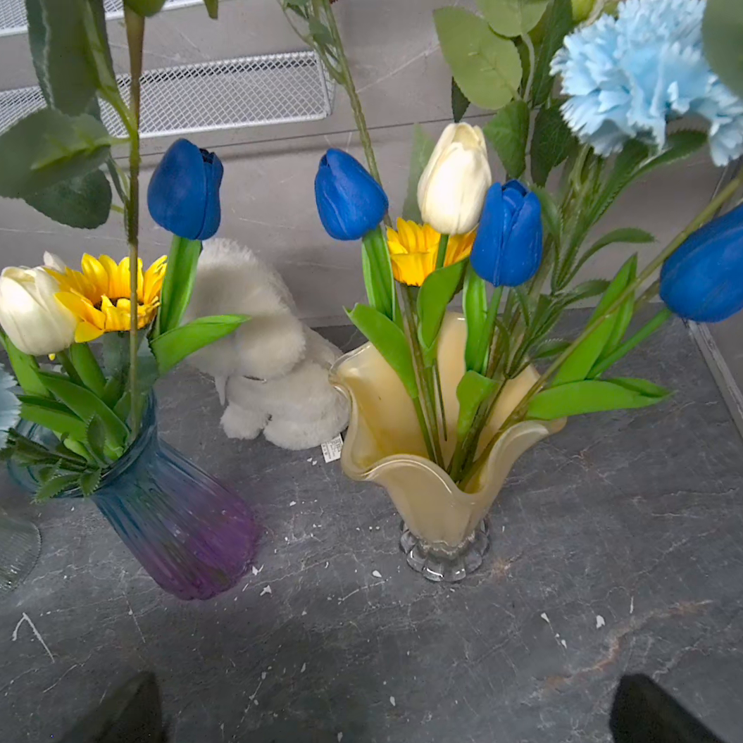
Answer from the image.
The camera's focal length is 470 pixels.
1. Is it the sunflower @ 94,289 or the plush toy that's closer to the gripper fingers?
The sunflower
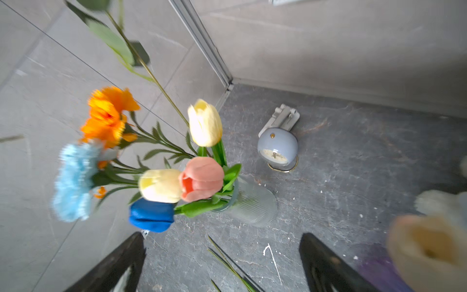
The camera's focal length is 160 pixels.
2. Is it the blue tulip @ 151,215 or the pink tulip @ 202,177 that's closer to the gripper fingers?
The pink tulip
